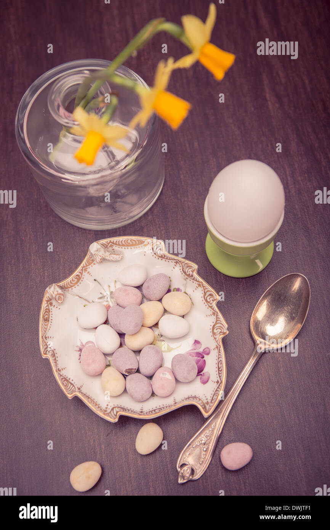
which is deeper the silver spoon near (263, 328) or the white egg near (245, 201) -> the silver spoon
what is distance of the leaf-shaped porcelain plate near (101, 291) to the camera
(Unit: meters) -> 0.335 m
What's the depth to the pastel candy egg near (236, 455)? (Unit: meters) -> 0.313 m
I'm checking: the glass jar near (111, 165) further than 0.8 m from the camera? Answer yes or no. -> no
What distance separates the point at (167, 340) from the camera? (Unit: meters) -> 0.328 m
